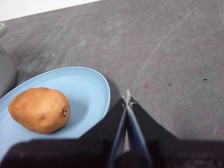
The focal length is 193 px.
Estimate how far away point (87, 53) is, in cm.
43.9
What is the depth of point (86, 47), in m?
0.46
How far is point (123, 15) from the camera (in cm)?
57.5
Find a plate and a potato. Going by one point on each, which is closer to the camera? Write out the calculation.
Plate: pixel (86, 86), depth ≈ 33.1 cm
Potato: pixel (39, 109), depth ≈ 23.9 cm
Depths: 23.9 < 33.1
Closer to the camera: potato
